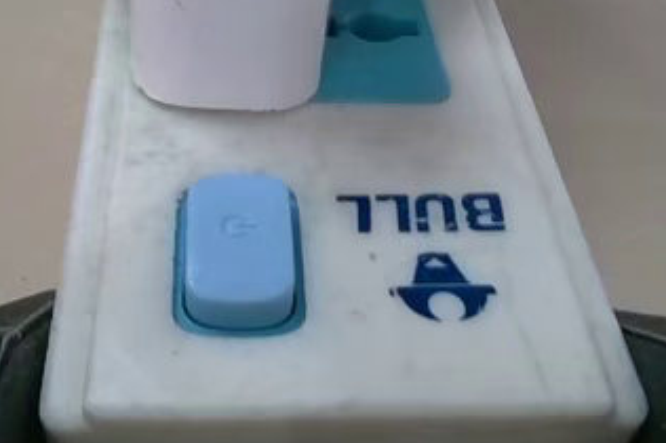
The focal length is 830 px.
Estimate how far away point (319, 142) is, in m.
0.096
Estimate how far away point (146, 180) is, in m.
0.091
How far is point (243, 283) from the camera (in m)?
0.078
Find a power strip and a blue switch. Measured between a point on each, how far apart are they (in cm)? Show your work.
Power strip: at (329, 374), depth ≈ 7.5 cm
Blue switch: at (237, 254), depth ≈ 8.0 cm
Offset in the image plane ≈ 1.4 cm
Depth offset = 8.0 - 7.5 = 0.5 cm
Total distance = sqrt(offset in the image plane^2 + depth offset^2) = sqrt(1.4^2 + 0.5^2) = 1.5 cm
